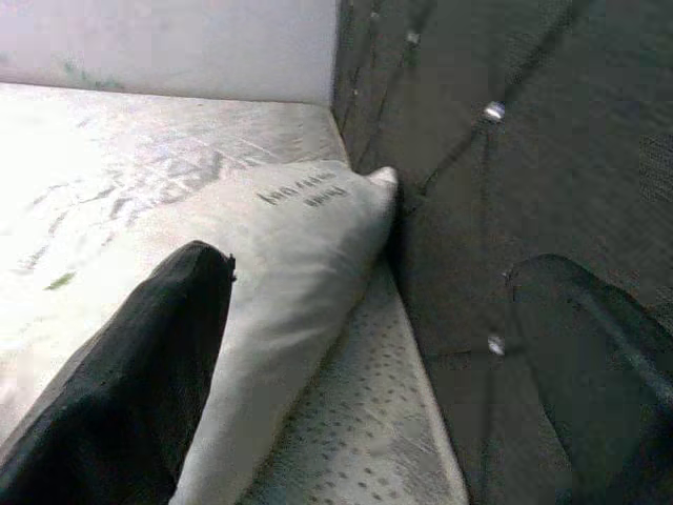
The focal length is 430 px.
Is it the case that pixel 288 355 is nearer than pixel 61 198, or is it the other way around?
pixel 288 355

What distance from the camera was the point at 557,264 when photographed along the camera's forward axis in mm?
91

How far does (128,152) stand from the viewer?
1.005 m

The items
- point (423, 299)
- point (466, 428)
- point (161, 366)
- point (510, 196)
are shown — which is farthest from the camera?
point (423, 299)

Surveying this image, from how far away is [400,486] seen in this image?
43.8 cm

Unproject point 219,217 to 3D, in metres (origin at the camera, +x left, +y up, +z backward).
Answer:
(0.143, 0.036, -0.512)

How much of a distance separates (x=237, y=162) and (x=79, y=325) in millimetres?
684

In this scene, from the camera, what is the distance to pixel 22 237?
71.0cm

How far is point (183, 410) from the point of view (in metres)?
0.075

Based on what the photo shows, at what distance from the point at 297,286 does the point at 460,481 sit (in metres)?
0.266

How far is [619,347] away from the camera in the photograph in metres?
0.066

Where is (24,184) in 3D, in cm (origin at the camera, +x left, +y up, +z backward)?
(62.2, 12.4, -84.5)

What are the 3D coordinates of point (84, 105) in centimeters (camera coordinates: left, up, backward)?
(72.4, 40.4, -121.5)

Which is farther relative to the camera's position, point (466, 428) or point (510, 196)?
point (466, 428)

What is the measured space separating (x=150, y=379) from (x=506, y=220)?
1.208ft

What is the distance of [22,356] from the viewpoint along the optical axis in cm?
38.4

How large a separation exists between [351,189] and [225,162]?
48.5 centimetres

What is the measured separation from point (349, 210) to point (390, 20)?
1.227 feet

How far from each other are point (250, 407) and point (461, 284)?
0.828 ft

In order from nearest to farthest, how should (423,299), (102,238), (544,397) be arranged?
(544,397)
(423,299)
(102,238)

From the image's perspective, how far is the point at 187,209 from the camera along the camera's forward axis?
1.764ft

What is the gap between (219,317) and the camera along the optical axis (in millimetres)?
96

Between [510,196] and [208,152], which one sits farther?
[208,152]
